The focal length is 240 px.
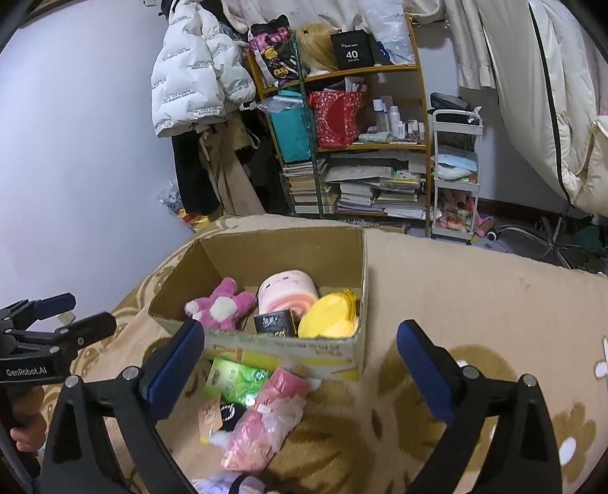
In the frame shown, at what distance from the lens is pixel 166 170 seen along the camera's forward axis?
1.133m

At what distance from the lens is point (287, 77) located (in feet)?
2.787

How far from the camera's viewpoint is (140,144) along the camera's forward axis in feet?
3.194

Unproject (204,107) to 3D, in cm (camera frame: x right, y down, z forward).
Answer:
(-36.4, -51.8, 73.1)

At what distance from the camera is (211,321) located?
0.292 m

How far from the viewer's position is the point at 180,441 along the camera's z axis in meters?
0.203

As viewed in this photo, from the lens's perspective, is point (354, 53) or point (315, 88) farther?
point (315, 88)

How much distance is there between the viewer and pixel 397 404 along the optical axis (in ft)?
0.673

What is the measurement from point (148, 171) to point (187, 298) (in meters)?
1.099

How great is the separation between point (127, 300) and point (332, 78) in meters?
1.038

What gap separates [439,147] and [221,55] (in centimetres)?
98.7

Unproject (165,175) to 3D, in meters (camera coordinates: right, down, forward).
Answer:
(-0.761, -0.398, 1.138)

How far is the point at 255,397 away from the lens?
0.223m

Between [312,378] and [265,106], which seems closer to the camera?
[312,378]

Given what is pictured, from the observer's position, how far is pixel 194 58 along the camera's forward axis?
64.7 cm

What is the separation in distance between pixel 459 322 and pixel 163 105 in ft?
3.483

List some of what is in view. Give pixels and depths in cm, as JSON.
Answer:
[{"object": "pink-and-white roll cushion", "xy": [287, 293], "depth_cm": 28.8}, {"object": "black packet", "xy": [273, 325], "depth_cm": 26.9}, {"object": "green tissue pack", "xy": [239, 379], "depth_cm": 23.9}, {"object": "yellow plush", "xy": [329, 316], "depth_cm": 24.3}, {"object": "pink wrapped packet", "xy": [259, 429], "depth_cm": 18.6}]

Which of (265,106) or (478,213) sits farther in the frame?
(478,213)
